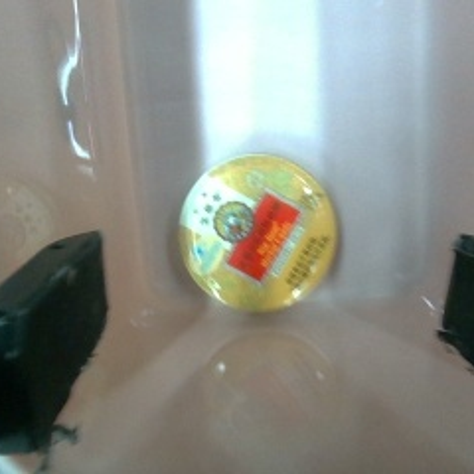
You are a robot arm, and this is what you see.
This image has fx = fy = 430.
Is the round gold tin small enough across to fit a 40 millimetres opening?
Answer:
nope
